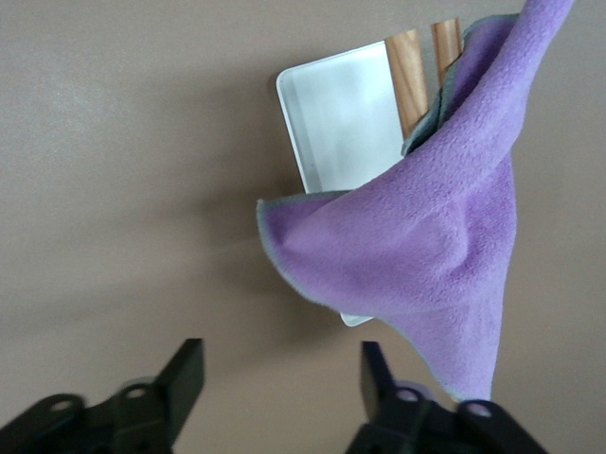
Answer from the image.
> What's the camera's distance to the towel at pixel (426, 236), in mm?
around 195 millimeters
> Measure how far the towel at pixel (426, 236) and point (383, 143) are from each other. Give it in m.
around 0.139 meters
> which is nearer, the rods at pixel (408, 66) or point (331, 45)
the rods at pixel (408, 66)
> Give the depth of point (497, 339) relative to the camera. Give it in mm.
around 244 millimeters
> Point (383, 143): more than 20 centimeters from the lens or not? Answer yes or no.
yes
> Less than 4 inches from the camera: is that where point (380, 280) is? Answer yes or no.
no
